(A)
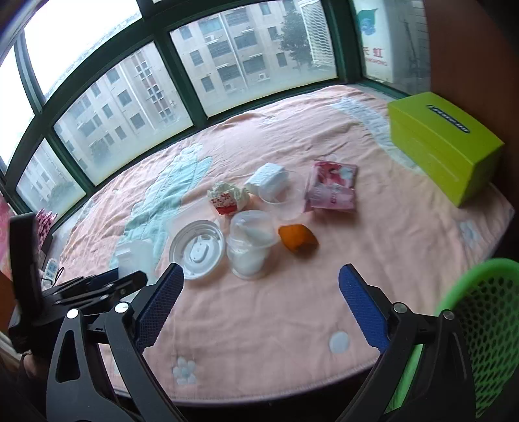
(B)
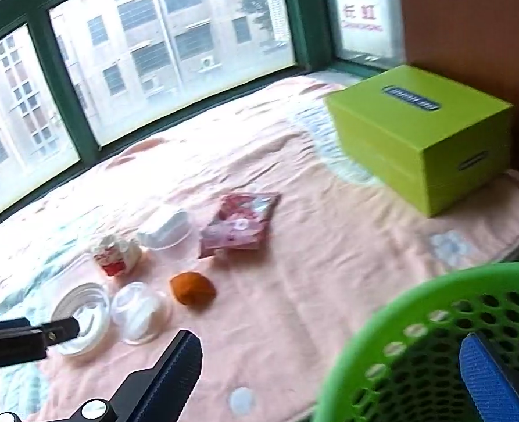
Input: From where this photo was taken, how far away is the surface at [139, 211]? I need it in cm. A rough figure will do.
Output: 54 cm.
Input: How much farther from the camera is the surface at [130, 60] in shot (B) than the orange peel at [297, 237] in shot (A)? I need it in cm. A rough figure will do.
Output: 52 cm.
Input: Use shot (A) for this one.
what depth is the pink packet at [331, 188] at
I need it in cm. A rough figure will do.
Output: 27 cm.
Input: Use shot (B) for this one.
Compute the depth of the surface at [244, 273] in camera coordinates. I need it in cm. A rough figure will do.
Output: 36 cm.
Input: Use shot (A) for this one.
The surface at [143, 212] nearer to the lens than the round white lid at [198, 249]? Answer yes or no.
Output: No.
